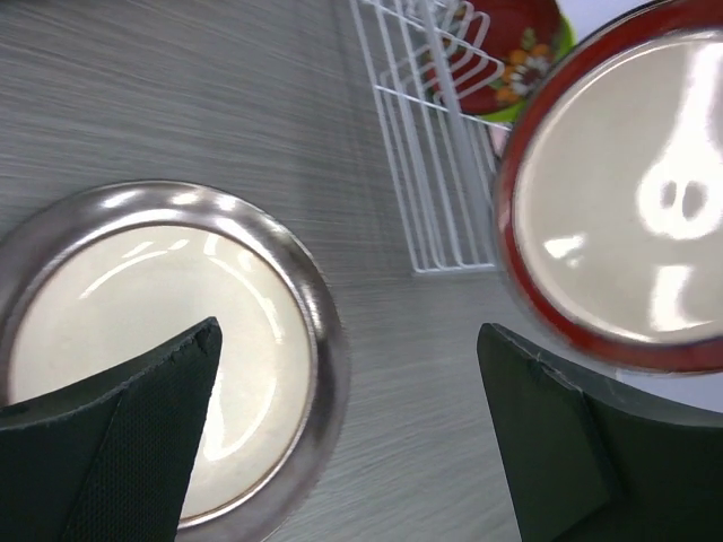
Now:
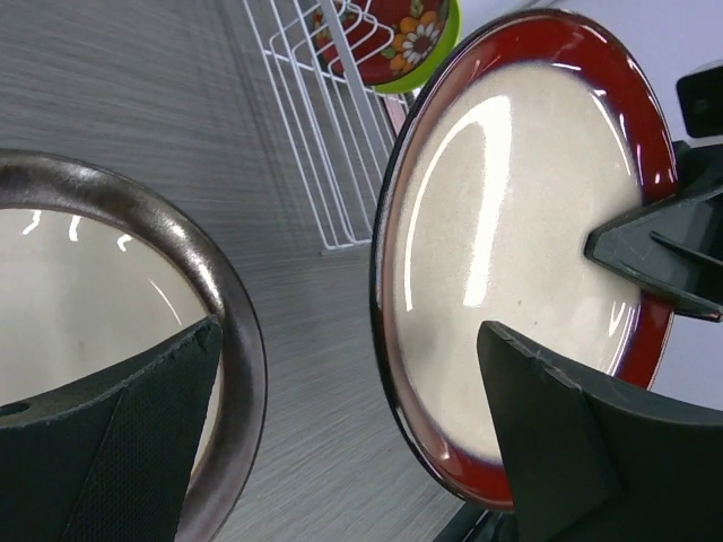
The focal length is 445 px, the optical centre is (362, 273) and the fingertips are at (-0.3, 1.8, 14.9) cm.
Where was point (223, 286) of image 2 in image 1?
[318, 299]
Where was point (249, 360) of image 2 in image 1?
[334, 367]
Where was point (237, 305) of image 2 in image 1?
[327, 316]
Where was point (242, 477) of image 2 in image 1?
[318, 470]
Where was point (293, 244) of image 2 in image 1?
[386, 264]
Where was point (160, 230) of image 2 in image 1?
[270, 247]
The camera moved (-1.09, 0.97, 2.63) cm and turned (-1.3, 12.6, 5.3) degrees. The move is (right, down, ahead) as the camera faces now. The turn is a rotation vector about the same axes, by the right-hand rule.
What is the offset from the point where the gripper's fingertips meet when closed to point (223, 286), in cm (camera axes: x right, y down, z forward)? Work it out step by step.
In image 1: (318, 299)
Lens distortion: small
With the camera's turn undone = (318, 299) rotated by (1.3, -12.6, -5.3) degrees = (218, 299)
Shift in y = 299 - 286 = 13 px
Pixels from centre = 299 - 273 = 26 px
Depth = (focal length * move down - pixels from centre * move ahead) / shift = (445 * 0.97 - 26 * 2.63) / 13 = (431.65 - 68.38) / 13 = 363.27 / 13 = 27.9 cm
Right of the camera = (x - centre x) * depth / focal length = (223 - 362) * 27.9 / 445 = -8.7 cm
Down from the camera = (y - centre y) * depth / focal length = (286 - 273) * 27.9 / 445 = 0.8 cm
From the fingertips = (right, down, depth) - fingertips = (-8.7, 0.8, 27.9) - (-0.3, 1.8, 14.9) = (-8.4, -1.0, 13.0) cm
Is that point where the fingertips would close? no
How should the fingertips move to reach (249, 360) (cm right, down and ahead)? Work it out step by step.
In image 1: (334, 367)
Lens distortion: small
With the camera's turn undone = (334, 367) rotated by (1.3, -12.6, -5.3) degrees = (242, 367)
Shift in x = 242 - 249 = -7 px, too small to triangulate
Estimated depth ~ 27.6 cm
Right of the camera = (x - centre x) * depth / focal length = (249 - 362) * 27.6 / 445 = -7.0 cm
Down from the camera = (y - centre y) * depth / focal length = (360 - 273) * 27.6 / 445 = 5.4 cm
From the fingertips = (right, down, depth) - fingertips = (-7.0, 5.4, 27.6) - (-0.3, 1.8, 14.9) = (-6.7, 3.6, 12.7) cm
Is that point where the fingertips would close? no
